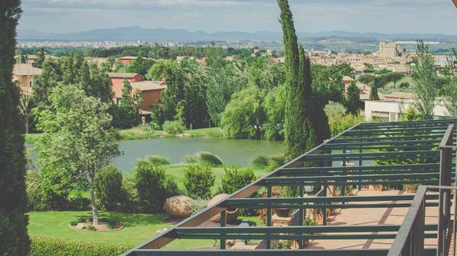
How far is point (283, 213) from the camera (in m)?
13.766
